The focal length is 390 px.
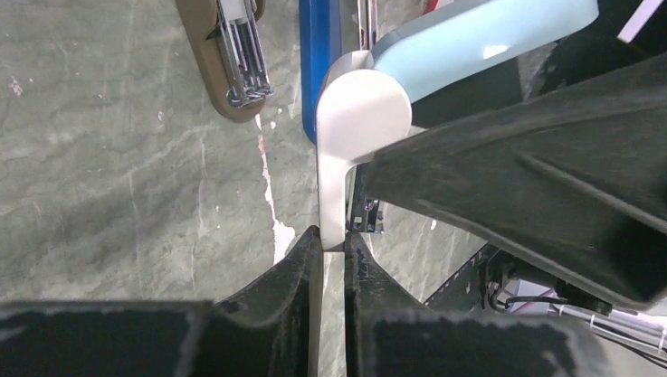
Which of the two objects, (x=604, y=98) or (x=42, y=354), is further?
(x=604, y=98)

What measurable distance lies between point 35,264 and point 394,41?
145 mm

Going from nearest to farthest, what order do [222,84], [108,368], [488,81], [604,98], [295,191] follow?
[108,368] → [604,98] → [488,81] → [222,84] → [295,191]

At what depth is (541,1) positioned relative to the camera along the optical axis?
91 millimetres

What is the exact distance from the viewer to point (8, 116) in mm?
132

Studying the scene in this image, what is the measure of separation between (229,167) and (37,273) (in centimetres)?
8.5

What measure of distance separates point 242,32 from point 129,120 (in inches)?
2.28

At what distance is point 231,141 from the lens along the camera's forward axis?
0.193 metres

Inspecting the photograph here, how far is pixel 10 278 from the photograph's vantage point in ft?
0.456

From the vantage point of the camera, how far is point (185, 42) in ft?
0.556

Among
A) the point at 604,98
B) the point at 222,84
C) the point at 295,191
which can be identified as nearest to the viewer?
the point at 604,98

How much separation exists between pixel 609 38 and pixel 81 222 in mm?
194

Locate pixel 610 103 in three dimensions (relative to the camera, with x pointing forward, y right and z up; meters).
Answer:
(0.074, 0.055, 0.017)

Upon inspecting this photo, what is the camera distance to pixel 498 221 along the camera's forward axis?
0.099m

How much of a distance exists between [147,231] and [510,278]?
18.05 inches

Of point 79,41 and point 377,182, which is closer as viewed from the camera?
point 377,182

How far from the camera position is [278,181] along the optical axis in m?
0.218

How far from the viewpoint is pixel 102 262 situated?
15.9 centimetres

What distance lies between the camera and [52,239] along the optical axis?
14.6 cm

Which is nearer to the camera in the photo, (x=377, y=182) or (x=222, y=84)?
(x=377, y=182)

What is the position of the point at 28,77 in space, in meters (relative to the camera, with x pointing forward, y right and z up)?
(0.134, -0.102, 0.037)

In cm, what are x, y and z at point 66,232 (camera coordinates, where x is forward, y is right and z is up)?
(14.9, -9.9, -1.6)

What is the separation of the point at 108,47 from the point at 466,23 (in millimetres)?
130
